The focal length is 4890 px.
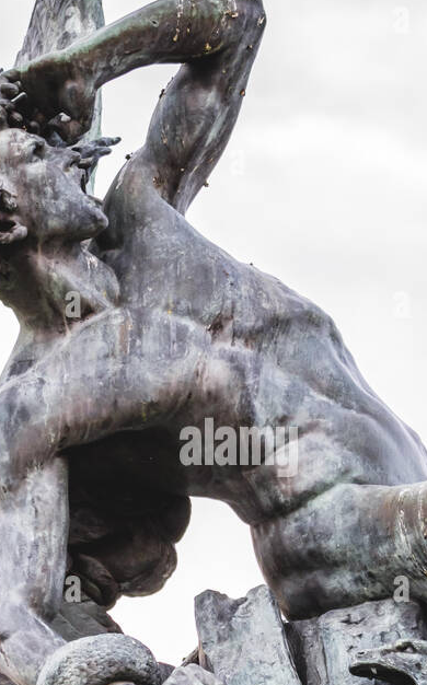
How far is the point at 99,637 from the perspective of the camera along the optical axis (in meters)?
18.5

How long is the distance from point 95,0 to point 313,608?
12.8ft

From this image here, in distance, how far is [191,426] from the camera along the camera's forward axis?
19.7 m

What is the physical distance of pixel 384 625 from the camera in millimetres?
18784

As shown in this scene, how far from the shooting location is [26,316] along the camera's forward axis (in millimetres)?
20346

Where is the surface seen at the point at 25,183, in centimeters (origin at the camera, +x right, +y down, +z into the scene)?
(-77, -65, 2000)

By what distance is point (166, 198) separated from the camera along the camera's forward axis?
21001mm

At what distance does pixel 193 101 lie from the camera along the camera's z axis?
2098 cm

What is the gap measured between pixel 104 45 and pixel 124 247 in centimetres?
86

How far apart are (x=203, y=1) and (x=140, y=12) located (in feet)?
1.10

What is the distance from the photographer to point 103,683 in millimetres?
18221

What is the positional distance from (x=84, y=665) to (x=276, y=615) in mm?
1109

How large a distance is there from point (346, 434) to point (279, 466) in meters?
0.33

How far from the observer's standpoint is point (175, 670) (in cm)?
1831

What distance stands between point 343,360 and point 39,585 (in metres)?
1.87

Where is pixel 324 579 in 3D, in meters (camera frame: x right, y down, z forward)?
(0.44, 0.94, 19.40)

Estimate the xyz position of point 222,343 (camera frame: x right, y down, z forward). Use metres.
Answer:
(0.04, 0.00, 19.84)

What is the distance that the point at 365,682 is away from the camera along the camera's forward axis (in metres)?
18.5
